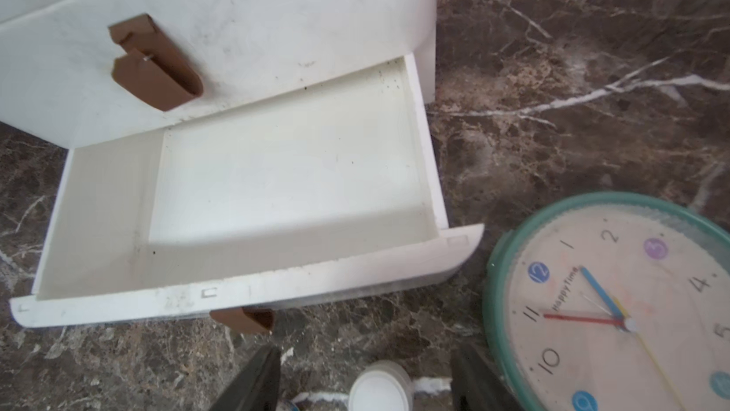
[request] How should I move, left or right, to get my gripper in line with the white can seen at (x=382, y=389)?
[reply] right
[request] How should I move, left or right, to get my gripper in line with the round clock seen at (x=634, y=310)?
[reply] right
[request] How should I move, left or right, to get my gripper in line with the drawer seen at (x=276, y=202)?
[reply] left
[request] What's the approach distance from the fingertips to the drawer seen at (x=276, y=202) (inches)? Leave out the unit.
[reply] 5.6
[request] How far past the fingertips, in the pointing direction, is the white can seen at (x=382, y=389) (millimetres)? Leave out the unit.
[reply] 34
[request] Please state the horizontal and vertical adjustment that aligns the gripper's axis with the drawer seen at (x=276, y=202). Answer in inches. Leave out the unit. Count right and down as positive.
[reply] [-2.7, 0.9]
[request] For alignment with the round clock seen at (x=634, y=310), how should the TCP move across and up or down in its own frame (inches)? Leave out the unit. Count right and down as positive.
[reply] [5.3, 1.0]
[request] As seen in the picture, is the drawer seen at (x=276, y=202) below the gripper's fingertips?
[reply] no
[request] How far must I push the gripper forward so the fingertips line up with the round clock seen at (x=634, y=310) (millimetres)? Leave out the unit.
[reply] 44
